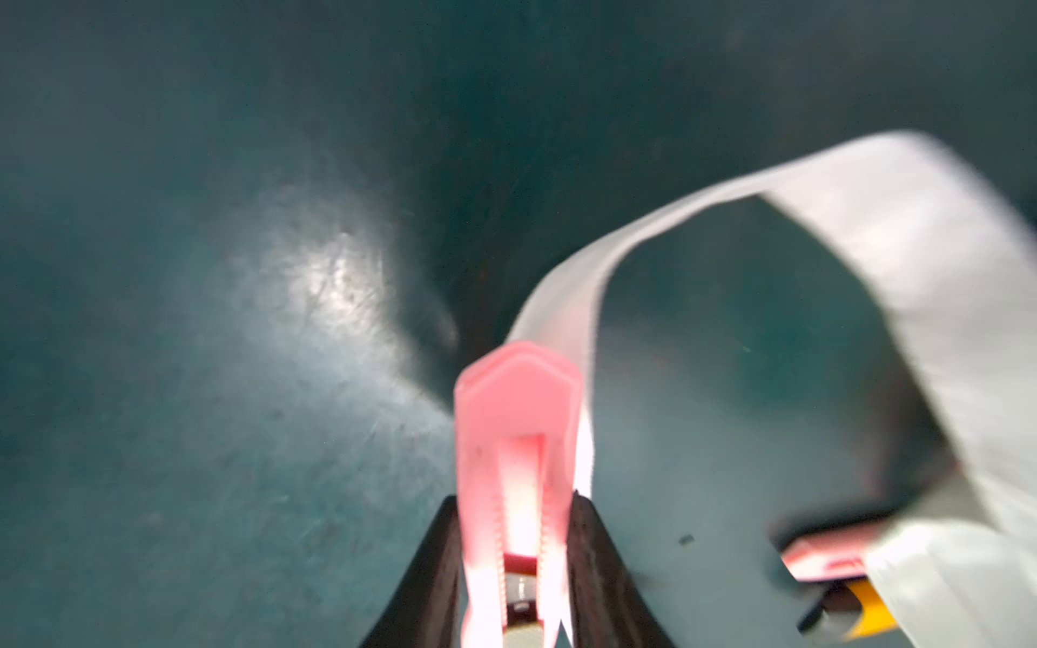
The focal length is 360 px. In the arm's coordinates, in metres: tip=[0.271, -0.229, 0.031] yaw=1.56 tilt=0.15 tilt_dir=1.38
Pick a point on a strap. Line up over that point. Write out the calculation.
Strap: pixel (841, 224)
Where the gripper would land: (515, 520)
Error right in the image: about 0.092 m
Error up in the image: about 0.063 m
Image right, in the arm's axes = (cos(yaw), sin(yaw)) = (cos(1.56), sin(1.56)) = (0.011, 1.000)
Image up, in the arm's axes = (-sin(yaw), cos(yaw)) = (-1.000, 0.011)
Move = error right * image right + error up * image up = 0.092 * (0.011, 1.000) + 0.063 * (-1.000, 0.011) = (-0.062, 0.093) m
Target = tip + move = (0.271, -0.229) + (-0.062, 0.093) = (0.209, -0.136) m
Length of the move = sqrt((-0.062)^2 + 0.093^2) = 0.112 m
Lined up before moving (within 0.02 m)? 0.112 >= 0.02, so no
